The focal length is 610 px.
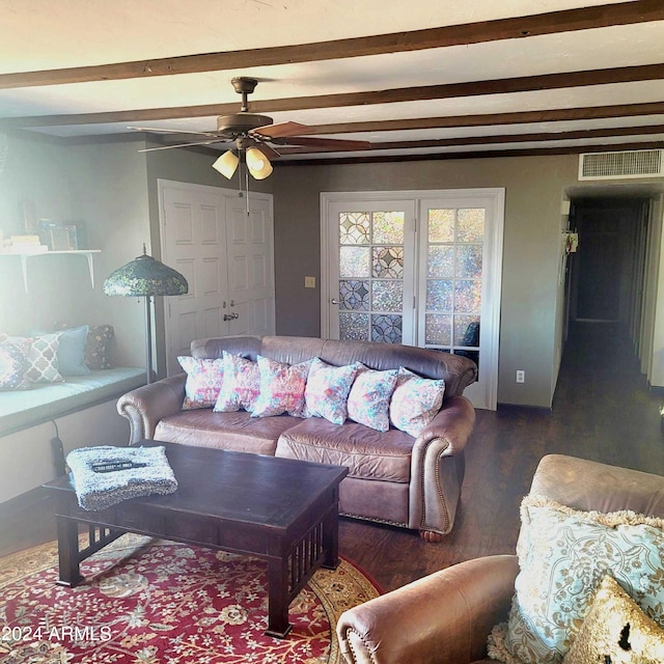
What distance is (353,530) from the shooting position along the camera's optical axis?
3395mm

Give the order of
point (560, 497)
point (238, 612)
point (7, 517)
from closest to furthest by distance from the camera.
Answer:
point (560, 497) → point (238, 612) → point (7, 517)

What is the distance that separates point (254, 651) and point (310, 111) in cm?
296

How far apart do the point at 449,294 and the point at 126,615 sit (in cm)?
407

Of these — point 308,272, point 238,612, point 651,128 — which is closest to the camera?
point 238,612

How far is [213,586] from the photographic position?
9.25ft

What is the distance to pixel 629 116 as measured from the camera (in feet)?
12.1

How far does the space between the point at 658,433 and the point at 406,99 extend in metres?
3.66

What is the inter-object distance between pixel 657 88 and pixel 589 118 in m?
0.54

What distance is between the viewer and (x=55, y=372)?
4270 mm

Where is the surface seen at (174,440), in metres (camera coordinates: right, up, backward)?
(-0.97, -0.67, -3.77)

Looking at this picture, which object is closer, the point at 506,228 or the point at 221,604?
the point at 221,604

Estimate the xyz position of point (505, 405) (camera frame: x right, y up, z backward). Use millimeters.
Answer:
(1630, -686, -5754)

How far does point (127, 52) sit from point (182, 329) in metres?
2.86

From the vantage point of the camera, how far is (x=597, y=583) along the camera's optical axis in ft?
5.16

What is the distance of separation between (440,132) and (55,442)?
343cm

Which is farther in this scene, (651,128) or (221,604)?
(651,128)

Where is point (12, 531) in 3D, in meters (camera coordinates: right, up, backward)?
(-1.76, -1.10, -3.38)

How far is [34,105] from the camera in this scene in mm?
3584

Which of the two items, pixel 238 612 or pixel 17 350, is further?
pixel 17 350

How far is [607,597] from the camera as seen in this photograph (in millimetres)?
1491

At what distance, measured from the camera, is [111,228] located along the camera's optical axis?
15.9 ft

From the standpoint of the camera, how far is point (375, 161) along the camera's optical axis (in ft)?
19.0
